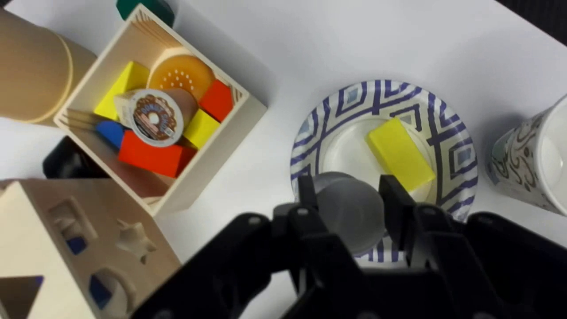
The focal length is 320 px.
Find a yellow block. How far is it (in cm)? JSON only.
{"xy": [401, 155], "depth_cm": 26.7}
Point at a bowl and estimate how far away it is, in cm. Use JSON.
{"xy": [463, 155], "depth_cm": 25.9}
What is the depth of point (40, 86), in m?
0.272
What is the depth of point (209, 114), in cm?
30.2
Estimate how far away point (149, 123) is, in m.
0.270
